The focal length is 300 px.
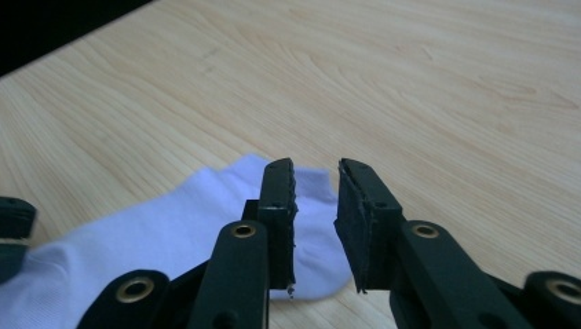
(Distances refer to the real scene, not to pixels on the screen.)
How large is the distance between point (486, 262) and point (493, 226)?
0.021 m

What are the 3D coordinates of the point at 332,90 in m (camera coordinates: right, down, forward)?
(0.032, -0.057, 0.229)

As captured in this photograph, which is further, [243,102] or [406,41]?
[406,41]

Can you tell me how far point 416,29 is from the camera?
26.7 cm

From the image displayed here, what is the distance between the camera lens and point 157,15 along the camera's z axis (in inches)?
13.23

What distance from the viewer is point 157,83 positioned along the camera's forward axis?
0.844 ft

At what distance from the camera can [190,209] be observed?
17.0cm

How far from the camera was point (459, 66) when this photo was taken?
9.12 inches

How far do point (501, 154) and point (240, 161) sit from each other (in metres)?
0.160

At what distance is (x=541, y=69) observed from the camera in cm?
22.0

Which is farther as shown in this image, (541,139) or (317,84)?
(317,84)

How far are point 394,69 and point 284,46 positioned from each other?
0.100m

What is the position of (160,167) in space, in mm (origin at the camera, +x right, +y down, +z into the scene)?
(-87, 2, 199)

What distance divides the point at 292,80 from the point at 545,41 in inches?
8.13

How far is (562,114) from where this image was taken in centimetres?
19.3

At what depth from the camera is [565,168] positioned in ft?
0.555

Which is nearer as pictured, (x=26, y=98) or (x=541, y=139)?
(x=541, y=139)

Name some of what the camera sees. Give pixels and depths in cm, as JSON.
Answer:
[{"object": "sock", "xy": [170, 227], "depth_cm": 16.6}]
